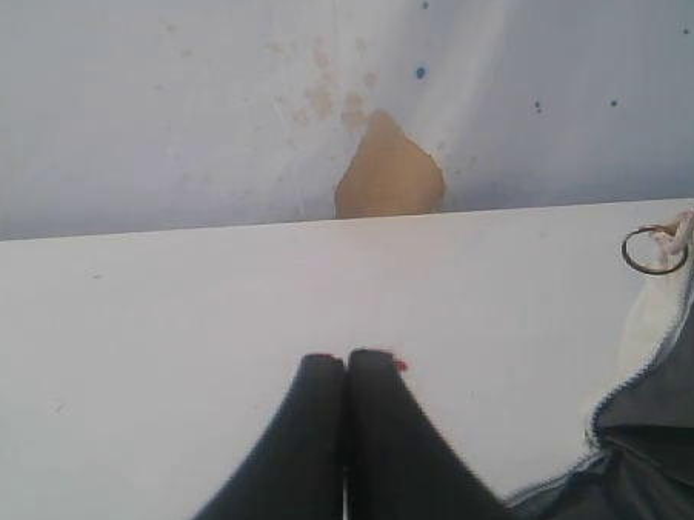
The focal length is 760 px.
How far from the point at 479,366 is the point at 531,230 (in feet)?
0.769

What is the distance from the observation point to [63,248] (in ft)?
2.479

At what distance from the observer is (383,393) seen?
101 millimetres

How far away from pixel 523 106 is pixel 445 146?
0.087 metres

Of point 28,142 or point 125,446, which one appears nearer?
point 125,446

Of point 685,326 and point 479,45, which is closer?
point 685,326

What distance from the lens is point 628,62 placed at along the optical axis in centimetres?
73.4

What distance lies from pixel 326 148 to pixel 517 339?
31.7 centimetres

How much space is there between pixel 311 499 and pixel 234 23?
2.252ft

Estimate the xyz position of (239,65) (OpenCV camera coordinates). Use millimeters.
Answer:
(-106, -192, 731)

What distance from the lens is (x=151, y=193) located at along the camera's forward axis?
31.67 inches

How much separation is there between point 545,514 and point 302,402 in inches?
12.58

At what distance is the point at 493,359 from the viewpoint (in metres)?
0.533

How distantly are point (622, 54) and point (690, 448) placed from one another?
0.462 m

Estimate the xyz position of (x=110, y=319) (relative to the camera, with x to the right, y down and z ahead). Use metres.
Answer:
(-0.192, 0.048, 0.618)

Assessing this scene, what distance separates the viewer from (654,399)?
0.399m

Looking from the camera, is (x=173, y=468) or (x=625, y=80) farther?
(x=625, y=80)

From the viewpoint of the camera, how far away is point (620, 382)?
1.389 ft

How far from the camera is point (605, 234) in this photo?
70.3 cm

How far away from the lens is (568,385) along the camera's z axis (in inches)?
19.74

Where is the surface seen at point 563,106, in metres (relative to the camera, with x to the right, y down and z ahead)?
(0.218, -0.154, 0.758)
